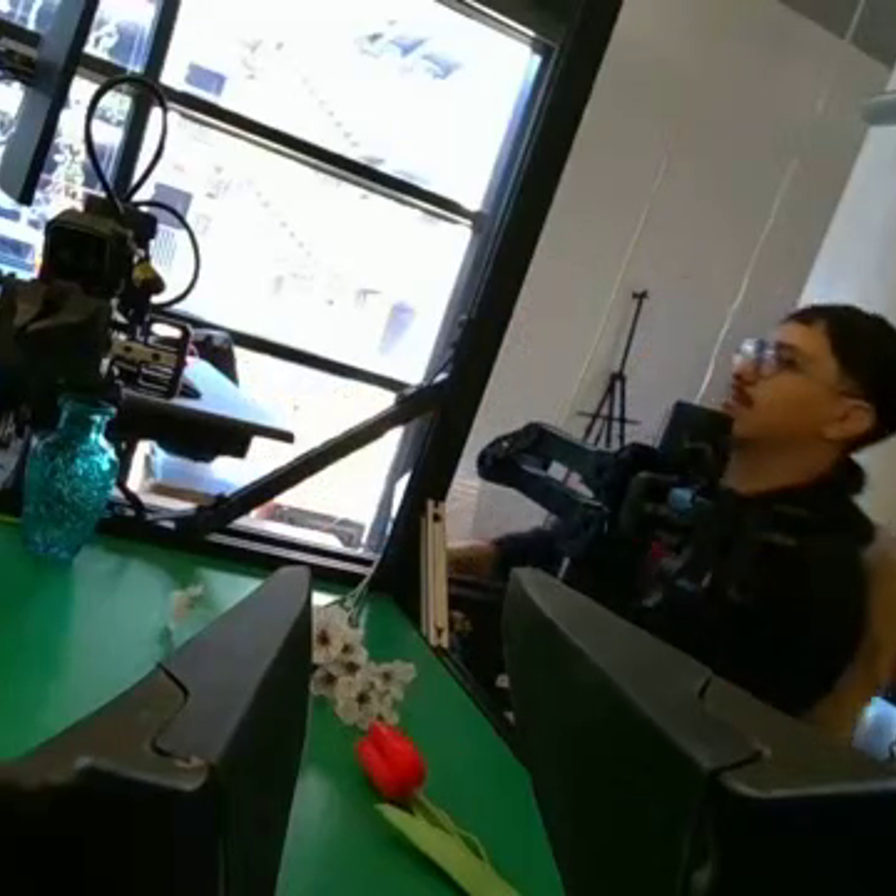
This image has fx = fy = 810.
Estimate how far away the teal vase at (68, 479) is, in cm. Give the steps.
Physical size ≈ 7.5 cm
Endpoints: (25, 475), (114, 484)
Size in pixels = √((114 − 25)² + (484 − 475)²) = 89 px
Distance from the camera = focal length × physical size / size in pixels = 810 × 7.5 / 89 = 68.3 cm
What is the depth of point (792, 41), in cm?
323.2
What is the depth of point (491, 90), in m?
3.465
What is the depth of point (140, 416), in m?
1.040
